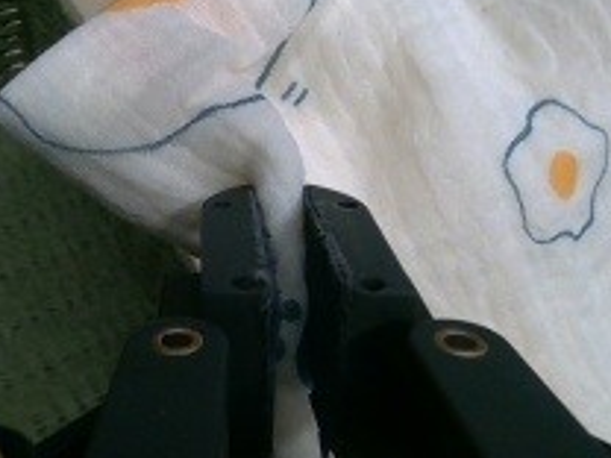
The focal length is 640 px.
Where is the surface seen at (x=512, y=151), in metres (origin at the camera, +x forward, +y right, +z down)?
(0.120, 0.037, -0.014)

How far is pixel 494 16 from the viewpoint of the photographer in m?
0.131

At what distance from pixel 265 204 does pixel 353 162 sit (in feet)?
0.071

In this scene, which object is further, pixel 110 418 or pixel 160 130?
pixel 160 130

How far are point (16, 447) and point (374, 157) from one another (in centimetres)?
7.5

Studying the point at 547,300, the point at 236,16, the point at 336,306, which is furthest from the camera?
the point at 547,300

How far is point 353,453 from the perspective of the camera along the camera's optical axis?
0.081 meters

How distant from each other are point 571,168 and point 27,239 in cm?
26.3

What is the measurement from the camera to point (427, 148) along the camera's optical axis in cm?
11.4

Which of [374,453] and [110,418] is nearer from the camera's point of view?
[110,418]

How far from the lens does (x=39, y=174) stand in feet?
1.073

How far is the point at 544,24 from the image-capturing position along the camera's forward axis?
0.443 ft

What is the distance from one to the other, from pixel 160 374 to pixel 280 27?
64 mm

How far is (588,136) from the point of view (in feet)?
0.437

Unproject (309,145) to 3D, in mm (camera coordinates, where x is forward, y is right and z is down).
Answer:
(102, 0, -13)

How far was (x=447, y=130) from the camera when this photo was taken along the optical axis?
11.5cm

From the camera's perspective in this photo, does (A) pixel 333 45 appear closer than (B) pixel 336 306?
No

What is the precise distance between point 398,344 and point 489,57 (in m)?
0.073

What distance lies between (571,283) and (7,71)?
12.43 inches

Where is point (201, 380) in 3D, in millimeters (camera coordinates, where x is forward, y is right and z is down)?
(64, -11, 15)

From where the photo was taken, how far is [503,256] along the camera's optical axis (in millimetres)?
117

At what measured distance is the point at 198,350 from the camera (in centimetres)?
6.9

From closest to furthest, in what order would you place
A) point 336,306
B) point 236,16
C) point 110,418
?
point 110,418 → point 336,306 → point 236,16
